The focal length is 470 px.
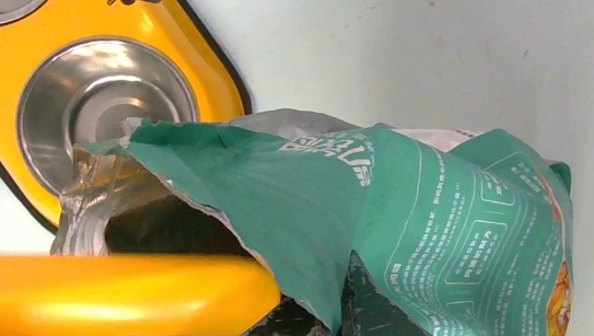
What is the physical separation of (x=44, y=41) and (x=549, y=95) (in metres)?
0.450

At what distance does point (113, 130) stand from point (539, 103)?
398 mm

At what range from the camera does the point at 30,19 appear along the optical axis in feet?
1.299

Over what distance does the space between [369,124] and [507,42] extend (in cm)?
16.1

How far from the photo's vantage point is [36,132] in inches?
15.60

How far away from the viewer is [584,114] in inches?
17.61

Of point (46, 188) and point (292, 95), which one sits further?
point (292, 95)

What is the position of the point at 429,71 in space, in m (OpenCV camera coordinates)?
(0.127, -0.091, 0.447)

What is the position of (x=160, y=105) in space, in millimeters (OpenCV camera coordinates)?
(-116, -53, 423)

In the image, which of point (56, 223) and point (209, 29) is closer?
point (56, 223)

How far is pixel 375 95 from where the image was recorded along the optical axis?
1.455ft

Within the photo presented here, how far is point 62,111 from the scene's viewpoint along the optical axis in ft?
1.363

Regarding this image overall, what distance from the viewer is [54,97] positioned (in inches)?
16.01

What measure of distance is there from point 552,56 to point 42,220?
49.6 cm

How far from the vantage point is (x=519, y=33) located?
45.3cm

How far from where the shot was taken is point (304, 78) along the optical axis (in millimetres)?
443

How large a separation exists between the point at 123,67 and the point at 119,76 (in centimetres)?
1.0

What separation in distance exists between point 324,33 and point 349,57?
32 mm

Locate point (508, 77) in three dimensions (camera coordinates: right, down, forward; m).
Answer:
(0.206, -0.089, 0.449)

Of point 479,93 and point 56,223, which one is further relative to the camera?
point 479,93

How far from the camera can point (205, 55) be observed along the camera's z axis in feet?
1.395
